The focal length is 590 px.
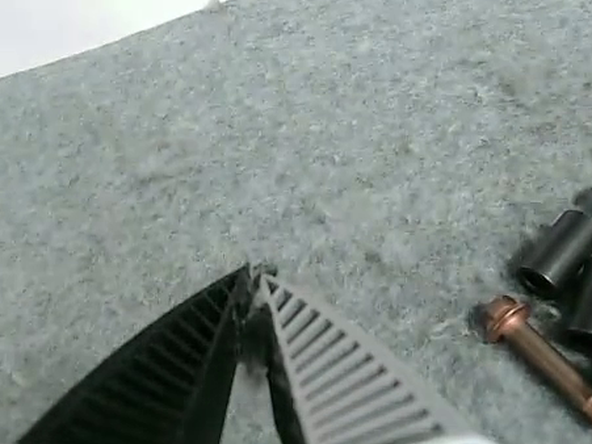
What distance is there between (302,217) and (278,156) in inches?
1.87

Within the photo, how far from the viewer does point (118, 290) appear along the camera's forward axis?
29.2 cm

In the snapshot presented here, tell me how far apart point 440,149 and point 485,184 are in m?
0.032

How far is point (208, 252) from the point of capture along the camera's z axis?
293 mm

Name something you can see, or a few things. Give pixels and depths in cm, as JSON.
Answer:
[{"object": "bolt", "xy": [565, 376], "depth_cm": 20.8}]

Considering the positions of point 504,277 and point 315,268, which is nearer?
point 504,277

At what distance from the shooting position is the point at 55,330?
28.6 cm

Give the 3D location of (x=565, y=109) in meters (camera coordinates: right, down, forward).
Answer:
(0.131, -0.055, 0.294)

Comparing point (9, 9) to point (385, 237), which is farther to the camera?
point (9, 9)

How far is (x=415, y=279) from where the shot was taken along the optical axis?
0.255m

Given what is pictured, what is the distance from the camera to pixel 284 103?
1.158 ft

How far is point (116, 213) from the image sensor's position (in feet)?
1.077

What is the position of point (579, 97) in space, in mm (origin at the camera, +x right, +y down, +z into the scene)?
(139, -61, 297)

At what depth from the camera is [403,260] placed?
0.262 m

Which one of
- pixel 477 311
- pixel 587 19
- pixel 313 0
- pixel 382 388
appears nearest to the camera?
pixel 382 388

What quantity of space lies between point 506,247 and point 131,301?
17.3 centimetres

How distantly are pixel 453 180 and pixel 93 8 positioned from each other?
0.306 m

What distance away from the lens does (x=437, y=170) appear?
11.43 inches
